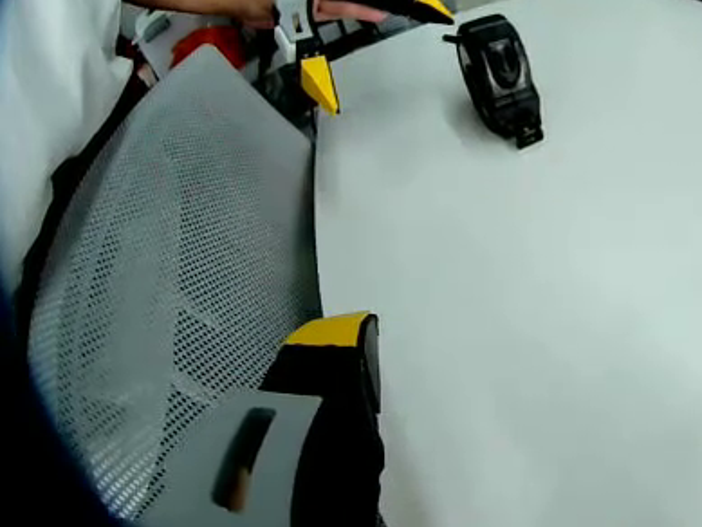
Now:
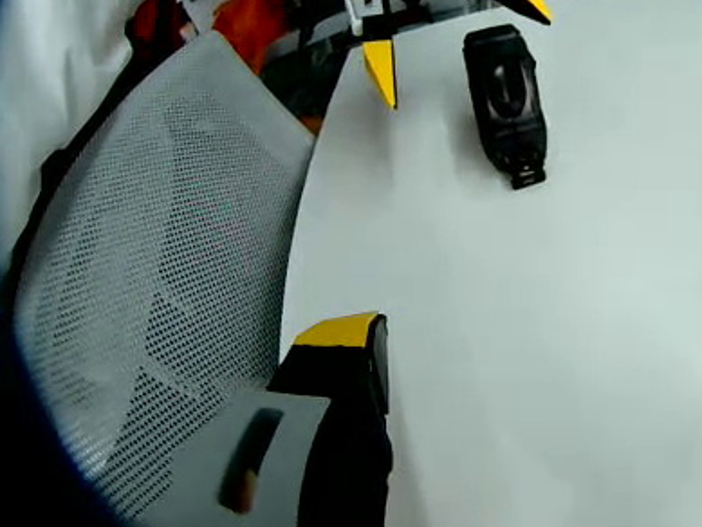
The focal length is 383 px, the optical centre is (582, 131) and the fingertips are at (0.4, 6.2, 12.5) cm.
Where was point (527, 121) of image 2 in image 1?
[522, 91]
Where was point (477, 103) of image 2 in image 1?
[474, 84]
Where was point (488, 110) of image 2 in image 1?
[489, 83]
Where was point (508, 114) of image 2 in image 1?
[506, 85]
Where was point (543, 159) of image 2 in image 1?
[539, 122]
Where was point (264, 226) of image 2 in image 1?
[277, 230]
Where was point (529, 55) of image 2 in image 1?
[517, 36]
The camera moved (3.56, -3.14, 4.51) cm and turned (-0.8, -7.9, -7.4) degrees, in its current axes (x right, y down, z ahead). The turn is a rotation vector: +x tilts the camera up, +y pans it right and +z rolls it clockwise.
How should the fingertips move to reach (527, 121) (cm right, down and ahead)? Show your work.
In image 1: (522, 91)
Lens distortion: small
Without the rotation = (522, 91) rotated by (0.8, 7.9, 7.4) degrees = (581, 82)
Parallax in x = 581 − 527 = 54 px
Pixels from centre = 581 − 582 = -1 px
Depth = (focal length × move right − pixels from centre × move ahead) / parallax = (383 × 3.56 − (-1) × 4.51) / 54 = (1363.48 − (-4.51)) / 54 = 1367.99 / 54 = 25.3 cm
Right of the camera = (x − centre x) × depth / focal length = (527 − 582) × 25.3 / 383 = -3.6 cm
Down from the camera = (y − centre y) × depth / focal length = (121 − 131) × 25.3 / 383 = -0.7 cm
From the fingertips = (right, down, depth) − fingertips = (-3.6, -0.7, 25.3) − (0.4, 6.2, 12.5) = (-4.0, -6.9, 12.8) cm
Would the fingertips close on that exact spot? no
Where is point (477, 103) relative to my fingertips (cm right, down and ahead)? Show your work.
In image 1: (474, 84)
Lens distortion: small
Without the rotation = (474, 84) rotated by (0.8, 7.9, 7.4) degrees = (536, 70)
Parallax in x = 536 − 477 = 59 px
Pixels from centre = 536 − 582 = -46 px
Depth = (focal length × move right − pixels from centre × move ahead) / parallax = (383 × 3.56 − (-46) × 4.51) / 59 = (1363.48 − (-207.46)) / 59 = 1570.94 / 59 = 26.6 cm
Right of the camera ≈ -7.5 cm
Down from the camera ≈ -2.0 cm
From the fingertips = (right, down, depth) − fingertips = (-7.5, -2.0, 26.6) − (0.4, 6.2, 12.5) = (-7.9, -8.2, 14.1) cm
Would the fingertips close on that exact spot? no
